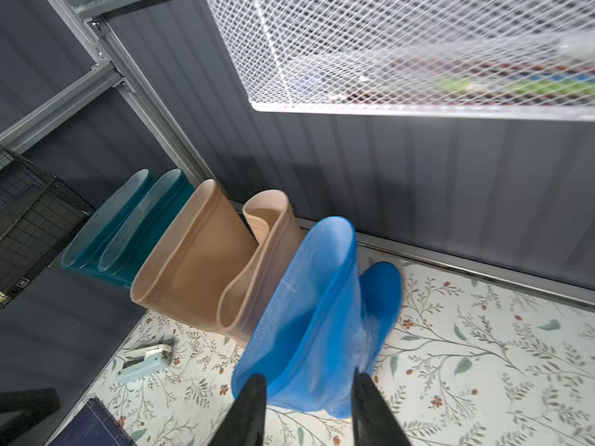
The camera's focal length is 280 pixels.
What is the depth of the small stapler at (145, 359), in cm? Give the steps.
Real size ≈ 10.3 cm
Edges: (121, 369), (171, 350)
Size in the image = sqrt((171 - 121)^2 + (369 - 350)^2) = 53 px
Distance = focal length * real size / size in the image = 280 * 10.3 / 53 = 54.4 cm
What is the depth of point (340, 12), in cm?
19.6
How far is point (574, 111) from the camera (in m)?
0.160
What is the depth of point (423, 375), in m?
0.410
